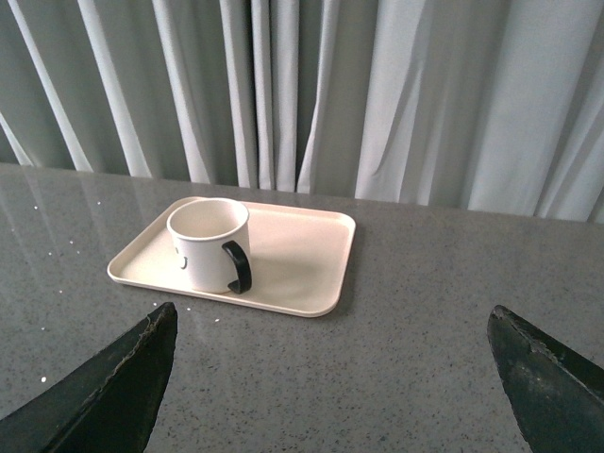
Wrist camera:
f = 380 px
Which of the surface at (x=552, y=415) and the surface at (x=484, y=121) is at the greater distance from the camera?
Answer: surface at (x=484, y=121)
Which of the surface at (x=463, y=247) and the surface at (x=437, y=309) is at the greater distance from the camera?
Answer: surface at (x=463, y=247)
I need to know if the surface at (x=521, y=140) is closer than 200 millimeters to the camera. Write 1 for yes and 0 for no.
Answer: 0
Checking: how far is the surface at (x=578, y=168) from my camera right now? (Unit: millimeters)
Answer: 540
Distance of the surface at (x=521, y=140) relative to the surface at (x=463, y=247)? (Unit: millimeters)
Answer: 177
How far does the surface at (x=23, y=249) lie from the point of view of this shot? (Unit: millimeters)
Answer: 544
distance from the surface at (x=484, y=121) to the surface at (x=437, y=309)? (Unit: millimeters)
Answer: 305
